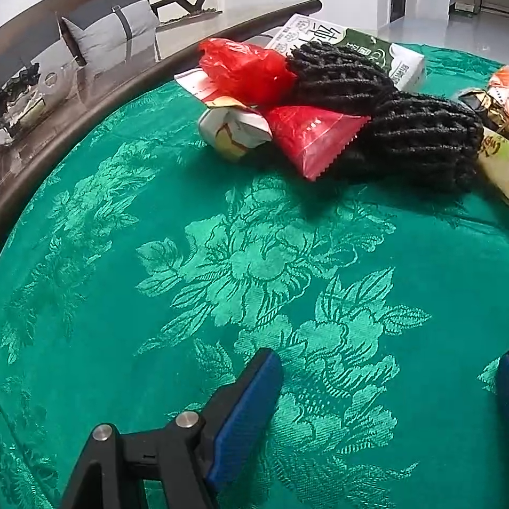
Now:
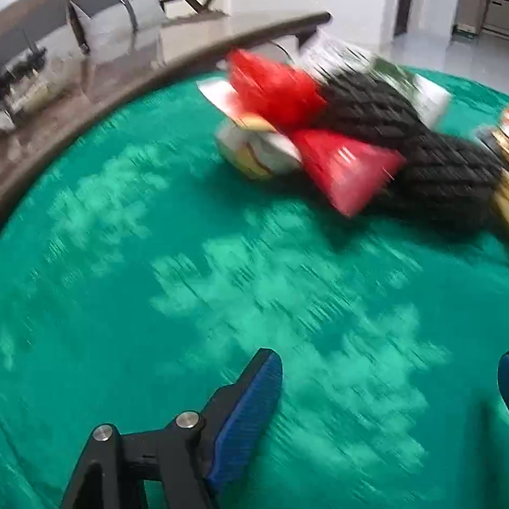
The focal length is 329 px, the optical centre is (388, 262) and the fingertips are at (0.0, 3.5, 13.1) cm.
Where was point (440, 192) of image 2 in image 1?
[412, 151]
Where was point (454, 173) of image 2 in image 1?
[426, 130]
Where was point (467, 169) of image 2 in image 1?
[440, 126]
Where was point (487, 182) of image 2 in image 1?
[463, 137]
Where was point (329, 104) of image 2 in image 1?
[299, 77]
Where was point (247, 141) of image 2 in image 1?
[224, 123]
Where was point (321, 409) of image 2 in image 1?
[291, 382]
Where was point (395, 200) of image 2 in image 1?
[367, 164]
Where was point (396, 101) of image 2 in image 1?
[366, 67]
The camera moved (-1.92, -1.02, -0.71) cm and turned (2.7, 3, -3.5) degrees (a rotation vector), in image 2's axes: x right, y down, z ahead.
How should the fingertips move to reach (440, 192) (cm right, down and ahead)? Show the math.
Same point in image 1: (412, 151)
Lens distortion: small
Without the rotation = (412, 151) rotated by (-2.7, -3, 3.5) degrees = (401, 169)
Shift in x = 401 - 440 = -39 px
Pixels from centre = 401 - 388 = 13 px
Depth = (focal length · move right - pixels from centre · move ahead) / shift = (329 · (-1.92) - 13 · (-0.71)) / (-39) = (-631.68 - (-9.23)) / (-39) = -622.45 / (-39) = 16.0 cm
Right of the camera = (x - centre x) · depth / focal length = (440 - 388) · 16.0 / 329 = 2.5 cm
Down from the camera = (y - centre y) · depth / focal length = (192 - 262) · 16.0 / 329 = -3.4 cm
From the fingertips = (right, down, depth) - fingertips = (2.5, -3.4, 16.0) - (0.0, 3.5, 13.1) = (2.5, -6.9, 2.9) cm
Would the fingertips close on that exact spot? no
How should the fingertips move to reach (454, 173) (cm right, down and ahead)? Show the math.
Same point in image 1: (426, 130)
Lens distortion: small
Without the rotation = (426, 130) rotated by (-2.7, -3, 3.5) degrees = (415, 150)
Shift in x = 415 - 454 = -39 px
Pixels from centre = 415 - 388 = 27 px
Depth = (focal length · move right - pixels from centre · move ahead) / shift = (329 · (-1.92) - 27 · (-0.71)) / (-39) = (-631.68 - (-19.17)) / (-39) = -612.51 / (-39) = 15.7 cm
Right of the camera ≈ 3.3 cm
Down from the camera ≈ -4.4 cm
From the fingertips = (right, down, depth) - fingertips = (3.3, -4.4, 15.7) - (0.0, 3.5, 13.1) = (3.3, -7.9, 2.6) cm
Would the fingertips close on that exact spot? no
